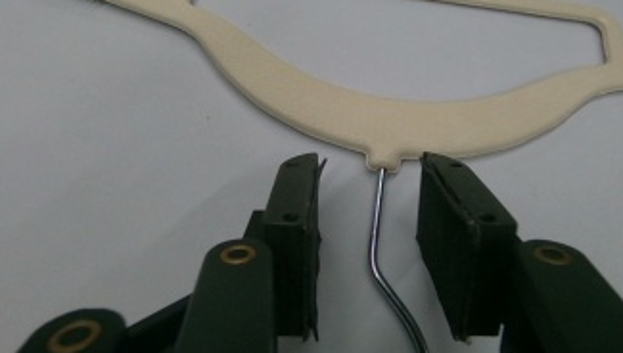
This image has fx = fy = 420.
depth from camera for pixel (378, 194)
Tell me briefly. About 4 inches.
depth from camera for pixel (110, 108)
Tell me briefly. About 5 inches.
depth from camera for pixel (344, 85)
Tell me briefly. About 5 inches.
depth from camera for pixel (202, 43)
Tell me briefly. About 5 inches.
